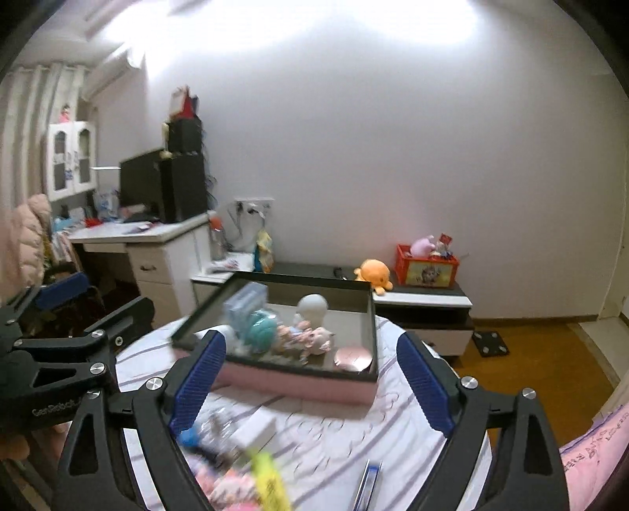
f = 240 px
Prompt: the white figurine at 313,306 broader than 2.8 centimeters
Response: Yes

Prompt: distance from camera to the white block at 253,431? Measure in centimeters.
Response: 19.8 centimeters

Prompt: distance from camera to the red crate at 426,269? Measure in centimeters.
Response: 114.1 centimeters

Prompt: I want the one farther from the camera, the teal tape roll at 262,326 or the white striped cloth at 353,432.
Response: The teal tape roll

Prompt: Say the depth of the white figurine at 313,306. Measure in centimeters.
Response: 36.2 centimeters

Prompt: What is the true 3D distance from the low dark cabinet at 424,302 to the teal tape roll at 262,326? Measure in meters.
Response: 0.933 meters

